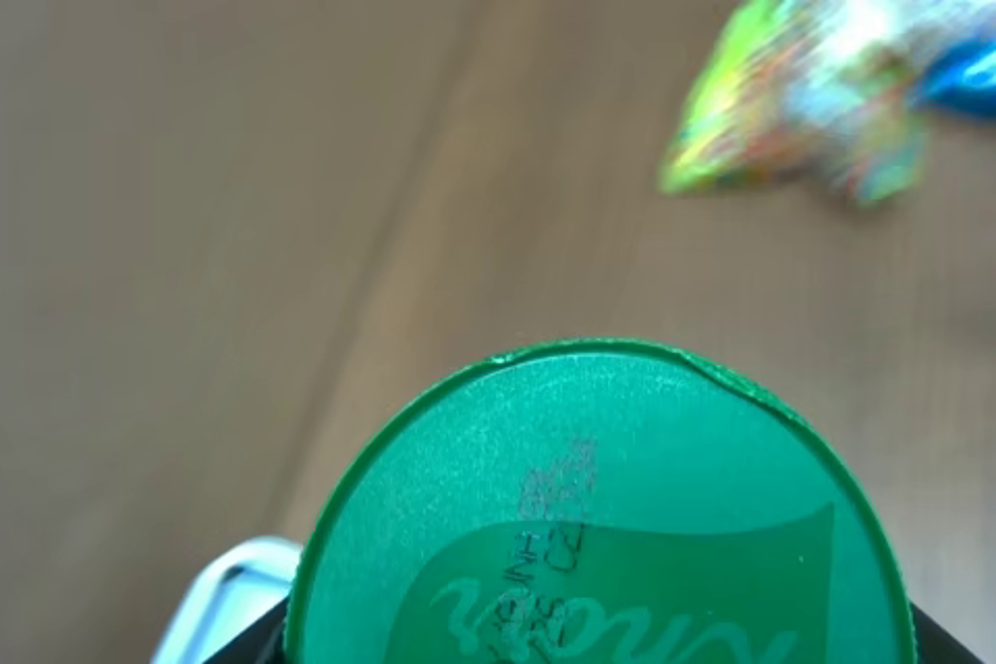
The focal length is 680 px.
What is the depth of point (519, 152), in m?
0.559
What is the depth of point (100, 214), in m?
0.326
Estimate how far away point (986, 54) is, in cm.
44.7
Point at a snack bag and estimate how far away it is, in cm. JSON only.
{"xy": [799, 94], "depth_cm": 43.3}
